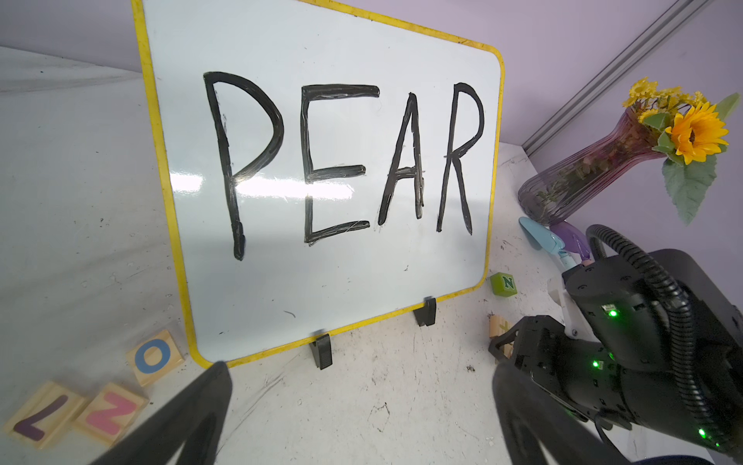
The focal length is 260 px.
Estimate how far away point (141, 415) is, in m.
0.206
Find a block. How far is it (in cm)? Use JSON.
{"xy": [153, 359], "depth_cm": 21.3}
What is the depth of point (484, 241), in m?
0.353
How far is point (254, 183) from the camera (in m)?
0.210
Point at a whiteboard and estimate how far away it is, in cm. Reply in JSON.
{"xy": [287, 83], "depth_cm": 20.9}
